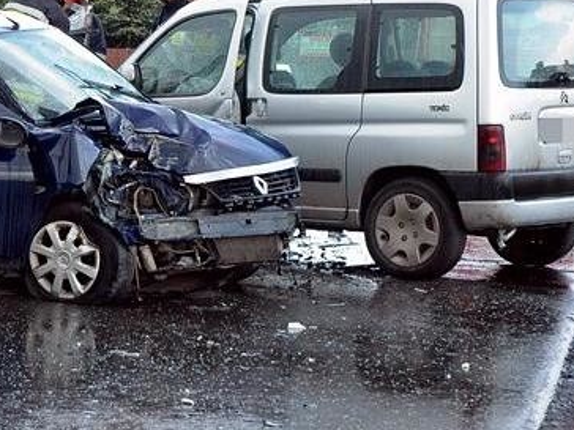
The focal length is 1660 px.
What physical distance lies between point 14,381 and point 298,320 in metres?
2.34

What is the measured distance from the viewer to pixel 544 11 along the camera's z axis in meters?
11.0

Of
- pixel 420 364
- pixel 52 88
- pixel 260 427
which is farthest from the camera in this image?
pixel 52 88

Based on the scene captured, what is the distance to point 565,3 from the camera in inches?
438

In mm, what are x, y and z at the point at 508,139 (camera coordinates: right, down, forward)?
(1388, -477, 10539)

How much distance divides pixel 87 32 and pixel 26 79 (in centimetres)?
492

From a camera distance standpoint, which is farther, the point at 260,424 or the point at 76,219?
the point at 76,219

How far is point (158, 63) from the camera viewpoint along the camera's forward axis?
12.0 m

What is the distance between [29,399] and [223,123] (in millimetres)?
3569

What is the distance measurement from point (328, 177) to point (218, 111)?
993 mm

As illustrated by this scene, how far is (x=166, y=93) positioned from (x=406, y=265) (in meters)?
2.20

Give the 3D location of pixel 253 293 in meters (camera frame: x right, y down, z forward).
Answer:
(-0.21, 0.48, 10.10)

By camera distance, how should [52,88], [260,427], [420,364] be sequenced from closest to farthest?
1. [260,427]
2. [420,364]
3. [52,88]

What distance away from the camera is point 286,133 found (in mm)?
11243

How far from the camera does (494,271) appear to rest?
1180cm

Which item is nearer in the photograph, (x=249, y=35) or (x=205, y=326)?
(x=205, y=326)

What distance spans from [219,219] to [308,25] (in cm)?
233

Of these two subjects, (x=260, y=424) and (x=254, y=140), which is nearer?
(x=260, y=424)

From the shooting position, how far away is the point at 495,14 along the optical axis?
10587 mm

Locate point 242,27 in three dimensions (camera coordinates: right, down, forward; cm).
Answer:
(-31, -130, 1148)

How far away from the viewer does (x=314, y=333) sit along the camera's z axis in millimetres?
8889

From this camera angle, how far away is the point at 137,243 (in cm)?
916

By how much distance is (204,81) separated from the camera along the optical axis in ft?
38.3
